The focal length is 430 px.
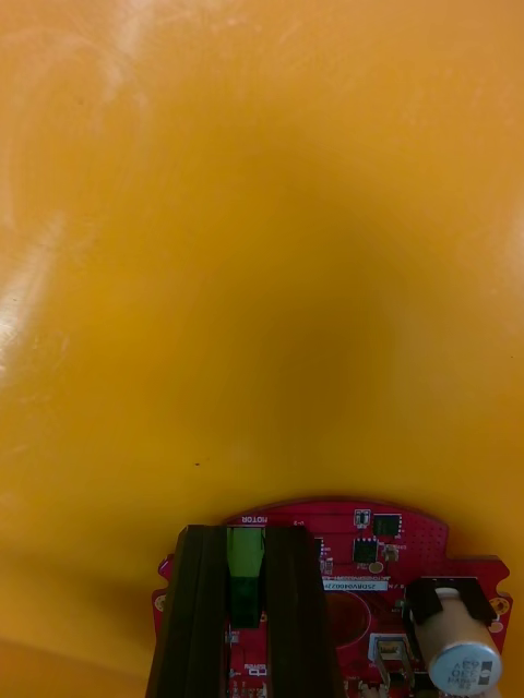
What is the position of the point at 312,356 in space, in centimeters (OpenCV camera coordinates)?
(1.3, 0.4, 8.9)

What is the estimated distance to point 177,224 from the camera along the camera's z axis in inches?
3.02

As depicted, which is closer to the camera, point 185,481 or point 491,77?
point 491,77

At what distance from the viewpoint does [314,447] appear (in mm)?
99

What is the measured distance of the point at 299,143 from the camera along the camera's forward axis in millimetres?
72

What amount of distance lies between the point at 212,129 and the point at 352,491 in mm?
85

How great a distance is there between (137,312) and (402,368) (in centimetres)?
5.6

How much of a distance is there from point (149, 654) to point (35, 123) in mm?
144

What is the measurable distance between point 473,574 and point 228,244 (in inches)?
4.11

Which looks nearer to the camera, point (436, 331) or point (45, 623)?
point (436, 331)

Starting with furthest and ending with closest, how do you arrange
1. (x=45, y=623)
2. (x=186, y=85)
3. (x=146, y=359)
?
(x=45, y=623), (x=146, y=359), (x=186, y=85)

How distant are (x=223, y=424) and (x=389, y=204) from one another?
0.185 feet

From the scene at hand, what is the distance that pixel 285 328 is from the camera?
3.39 inches

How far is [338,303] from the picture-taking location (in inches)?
3.31

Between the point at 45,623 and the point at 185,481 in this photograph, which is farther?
the point at 45,623

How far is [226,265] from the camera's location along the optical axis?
0.263 ft

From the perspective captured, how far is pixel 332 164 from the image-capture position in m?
0.073

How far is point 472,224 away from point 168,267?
0.056m

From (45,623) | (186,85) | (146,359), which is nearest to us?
(186,85)

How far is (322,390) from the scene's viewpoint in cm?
9.2

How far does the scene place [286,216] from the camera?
77 mm

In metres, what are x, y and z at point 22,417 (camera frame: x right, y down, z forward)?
(-0.050, 0.017, 0.093)

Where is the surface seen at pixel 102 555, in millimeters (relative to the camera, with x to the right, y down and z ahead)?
(-39, 57, 112)
